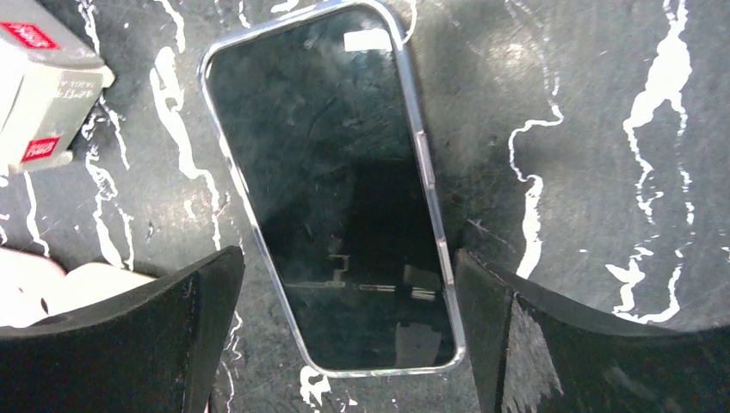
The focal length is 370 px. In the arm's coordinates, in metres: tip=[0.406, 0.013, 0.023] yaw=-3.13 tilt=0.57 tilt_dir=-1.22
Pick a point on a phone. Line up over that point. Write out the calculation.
Phone: pixel (307, 82)
Where the gripper would land: (350, 247)
Gap right in the picture: about -0.013 m
Gap up in the picture: about 0.065 m
Picture right, in the arm's axes = (cos(yaw), sin(yaw)) = (cos(-3.13), sin(-3.13)) = (-1.000, -0.012)
Picture up, in the arm's axes = (-sin(yaw), cos(yaw)) = (0.012, -1.000)
Move = gap right * picture right + gap up * picture up = -0.013 * (-1.000, -0.012) + 0.065 * (0.012, -1.000) = (0.014, -0.065) m
New position = tip + move = (0.406, 0.013) + (0.014, -0.065) = (0.420, -0.052) m
Distance to move = sqrt(0.014^2 + (-0.065)^2) = 0.066 m
Already lined up (within 0.02 m)? 0.066 >= 0.02, so no
